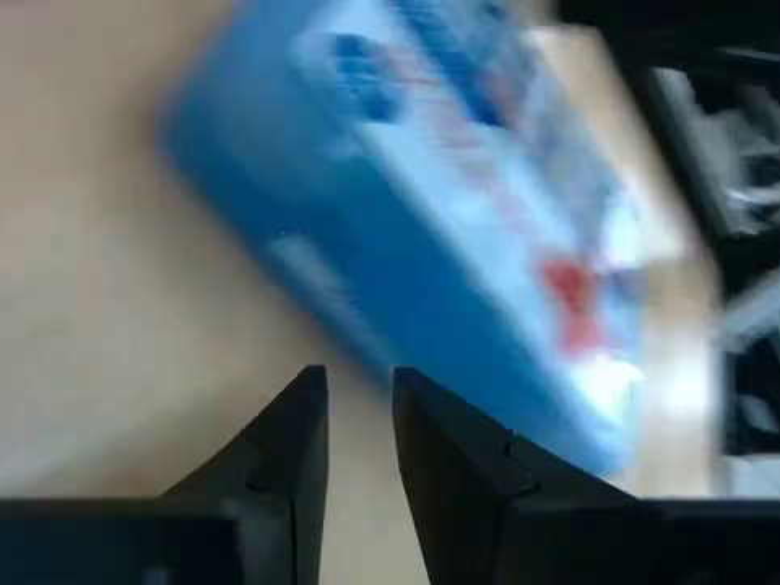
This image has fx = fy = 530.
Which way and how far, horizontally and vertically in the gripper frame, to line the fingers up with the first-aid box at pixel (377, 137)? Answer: Shift 2 mm right and 50 mm up.
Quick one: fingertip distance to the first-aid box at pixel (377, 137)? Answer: Close to 51 mm.
